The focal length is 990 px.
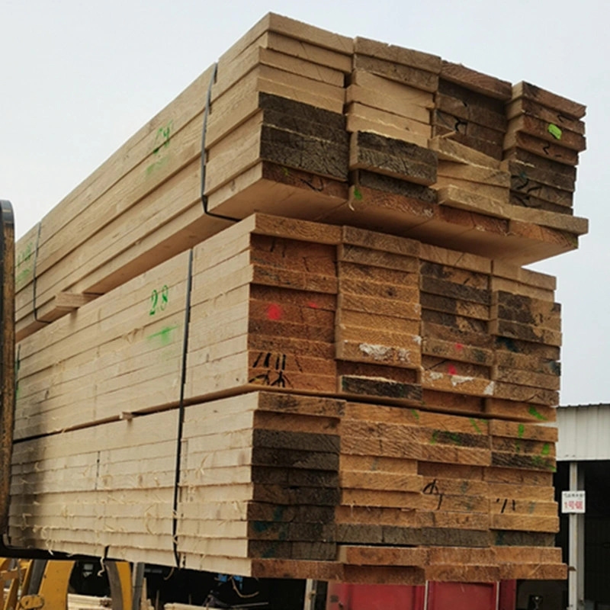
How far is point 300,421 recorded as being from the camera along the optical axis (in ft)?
15.7

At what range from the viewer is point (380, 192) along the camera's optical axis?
5.07 m

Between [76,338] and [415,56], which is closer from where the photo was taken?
[415,56]

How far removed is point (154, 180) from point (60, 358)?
75.0 inches

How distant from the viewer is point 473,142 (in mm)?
5707

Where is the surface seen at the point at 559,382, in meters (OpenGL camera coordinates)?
(1.51, -0.46, -5.86)

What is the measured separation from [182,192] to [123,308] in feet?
3.35

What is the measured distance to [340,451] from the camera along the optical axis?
4.84 m

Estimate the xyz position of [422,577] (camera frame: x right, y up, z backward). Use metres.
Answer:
(0.59, -1.38, -4.98)

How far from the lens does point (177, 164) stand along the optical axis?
5.74 meters

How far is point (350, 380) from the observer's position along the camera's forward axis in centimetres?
493

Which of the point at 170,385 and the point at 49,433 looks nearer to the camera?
the point at 170,385

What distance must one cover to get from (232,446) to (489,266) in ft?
6.20

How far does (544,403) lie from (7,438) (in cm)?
370

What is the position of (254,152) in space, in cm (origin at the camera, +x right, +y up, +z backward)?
(-25, 74, -482)

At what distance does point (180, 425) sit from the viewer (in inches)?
208

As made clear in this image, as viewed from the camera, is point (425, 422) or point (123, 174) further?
point (123, 174)

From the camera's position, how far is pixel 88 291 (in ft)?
23.2

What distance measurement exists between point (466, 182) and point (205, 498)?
2243 mm

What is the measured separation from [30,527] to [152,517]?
101 inches

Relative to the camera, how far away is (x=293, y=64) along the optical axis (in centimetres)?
503
